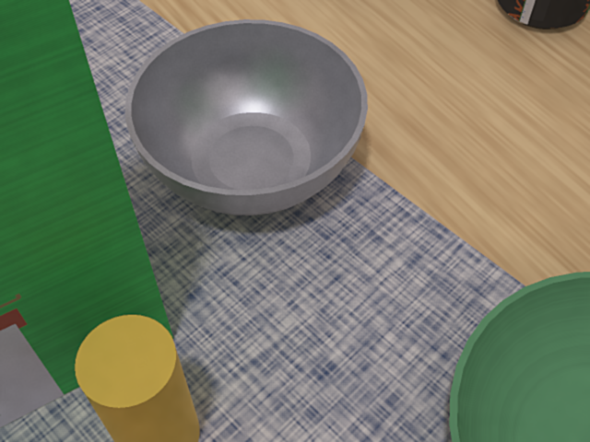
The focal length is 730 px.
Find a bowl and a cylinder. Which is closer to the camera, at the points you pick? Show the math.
Bowl: at (246, 115), depth ≈ 41.5 cm
Cylinder: at (136, 381), depth ≈ 24.8 cm
Compare the depths: 24.8 < 41.5
Closer to the camera: cylinder
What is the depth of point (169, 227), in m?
0.377
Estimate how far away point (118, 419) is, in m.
0.252
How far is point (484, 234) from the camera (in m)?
0.376
